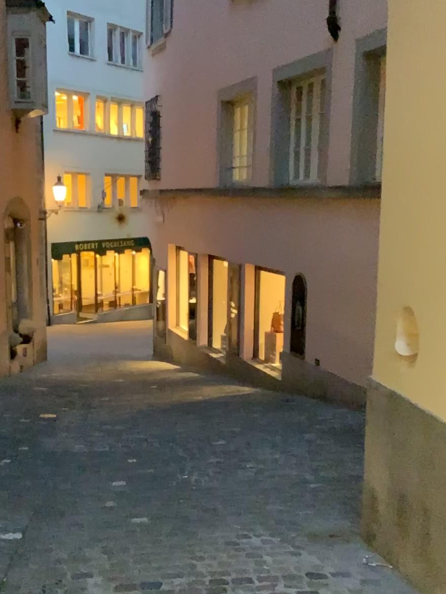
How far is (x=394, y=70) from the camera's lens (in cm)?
373

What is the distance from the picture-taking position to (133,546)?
4184 millimetres

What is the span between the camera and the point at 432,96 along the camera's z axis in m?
3.45

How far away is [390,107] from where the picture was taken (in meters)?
3.76

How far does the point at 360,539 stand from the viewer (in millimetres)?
4227

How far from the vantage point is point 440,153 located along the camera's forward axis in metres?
3.39

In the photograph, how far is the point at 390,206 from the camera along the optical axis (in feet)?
12.4

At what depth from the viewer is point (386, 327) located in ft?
12.8

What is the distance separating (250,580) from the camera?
144 inches
